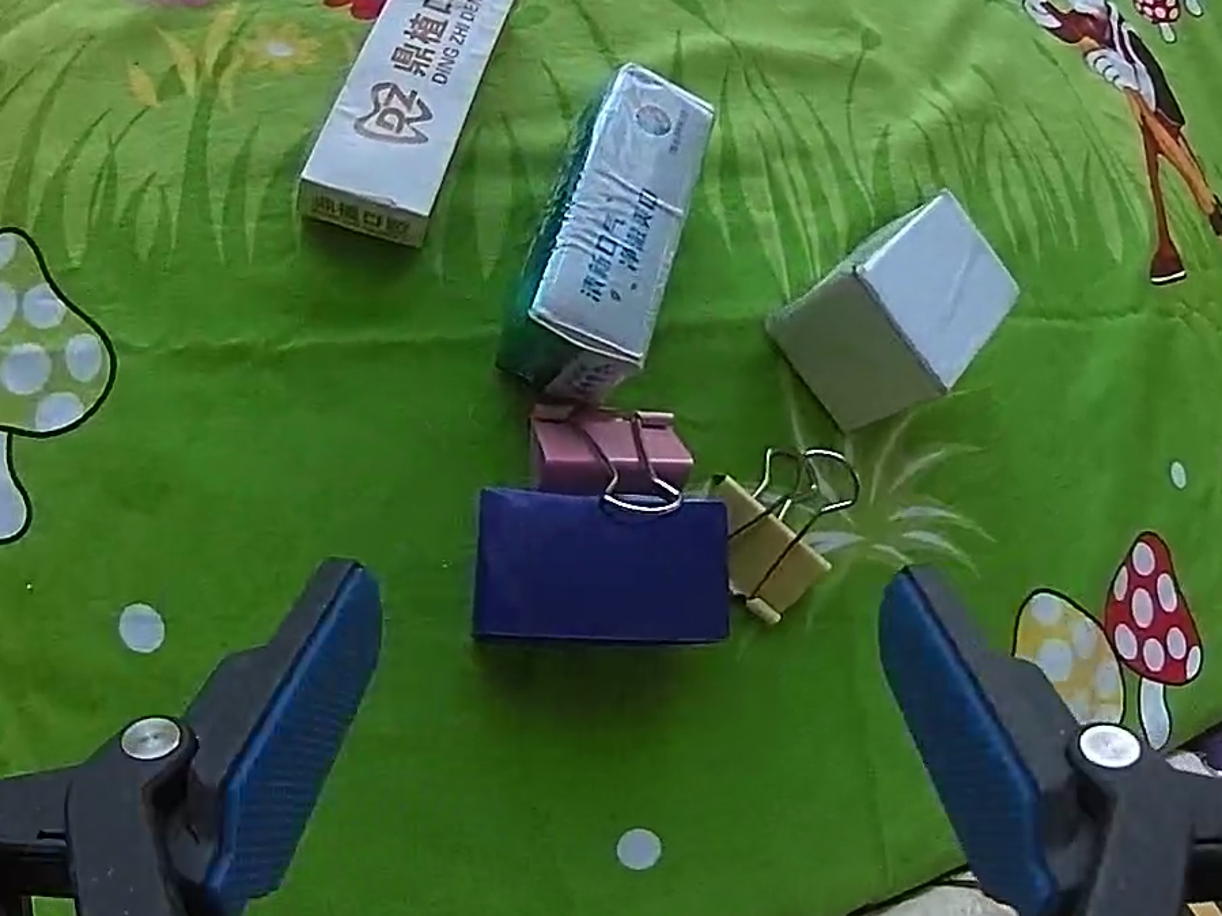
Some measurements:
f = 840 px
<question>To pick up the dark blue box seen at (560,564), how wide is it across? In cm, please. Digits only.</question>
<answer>2.5</answer>
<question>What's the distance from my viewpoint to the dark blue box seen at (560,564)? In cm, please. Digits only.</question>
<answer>14.8</answer>
